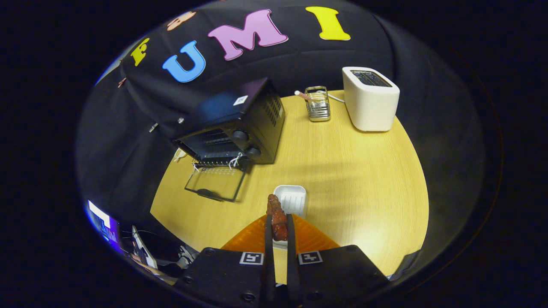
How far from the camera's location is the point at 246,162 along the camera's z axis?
1.274ft

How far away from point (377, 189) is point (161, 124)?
1.361 metres

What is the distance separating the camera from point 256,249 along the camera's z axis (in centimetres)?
7.6

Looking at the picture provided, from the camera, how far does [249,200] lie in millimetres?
360

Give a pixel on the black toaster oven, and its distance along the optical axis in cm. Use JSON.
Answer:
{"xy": [240, 124], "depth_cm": 27.0}

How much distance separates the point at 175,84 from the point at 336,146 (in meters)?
1.026

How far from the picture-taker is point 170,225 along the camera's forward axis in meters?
0.417

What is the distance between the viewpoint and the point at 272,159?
0.384m

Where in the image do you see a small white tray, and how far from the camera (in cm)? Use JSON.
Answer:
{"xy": [292, 198], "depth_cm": 30.5}

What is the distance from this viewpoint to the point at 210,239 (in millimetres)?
323

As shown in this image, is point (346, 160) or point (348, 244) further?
point (346, 160)

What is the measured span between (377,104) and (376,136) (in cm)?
12.4

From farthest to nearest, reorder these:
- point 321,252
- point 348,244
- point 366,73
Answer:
point 366,73 → point 348,244 → point 321,252

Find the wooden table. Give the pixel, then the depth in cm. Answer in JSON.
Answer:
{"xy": [363, 170], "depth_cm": 29.3}

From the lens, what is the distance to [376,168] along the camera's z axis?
281 millimetres

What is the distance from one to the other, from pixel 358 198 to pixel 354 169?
82mm

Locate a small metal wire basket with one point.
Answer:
[318, 104]

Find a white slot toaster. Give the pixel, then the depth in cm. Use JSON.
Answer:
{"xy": [371, 98], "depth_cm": 23.8}

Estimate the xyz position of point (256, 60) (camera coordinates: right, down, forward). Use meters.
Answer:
(-0.109, -0.565, 0.515)

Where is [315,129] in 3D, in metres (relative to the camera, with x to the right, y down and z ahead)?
(0.118, -0.112, 0.433)

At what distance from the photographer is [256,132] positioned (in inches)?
11.98

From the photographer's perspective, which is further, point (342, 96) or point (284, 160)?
point (342, 96)
